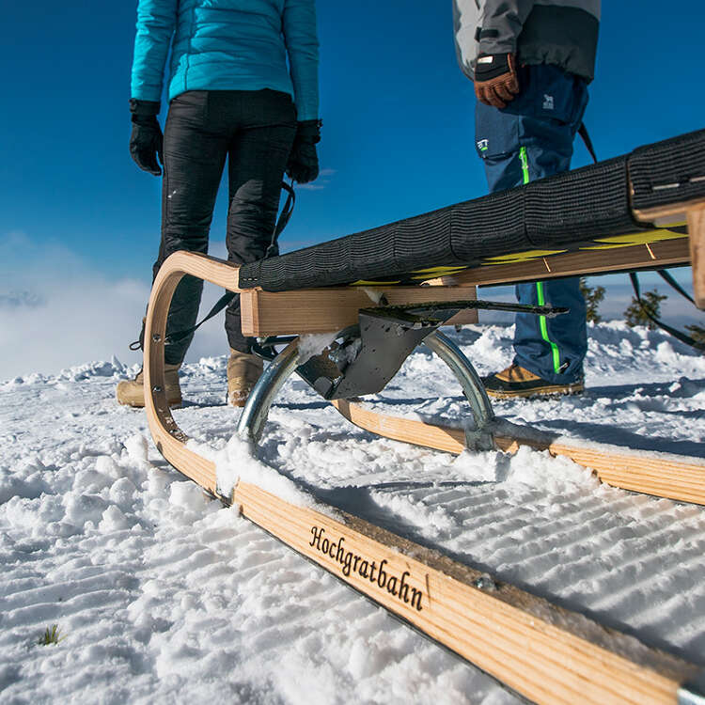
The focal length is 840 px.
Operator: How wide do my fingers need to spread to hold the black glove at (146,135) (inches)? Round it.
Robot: Somewhere near 4 inches.
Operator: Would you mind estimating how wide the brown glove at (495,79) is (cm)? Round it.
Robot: My estimate is 12 centimeters.
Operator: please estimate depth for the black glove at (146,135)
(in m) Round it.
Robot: About 2.41 meters from the camera.
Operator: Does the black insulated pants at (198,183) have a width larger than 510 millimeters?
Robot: nope
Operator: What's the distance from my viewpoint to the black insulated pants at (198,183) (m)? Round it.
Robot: About 2.31 meters.
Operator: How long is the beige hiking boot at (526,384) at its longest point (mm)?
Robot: 306 millimeters, roughly.
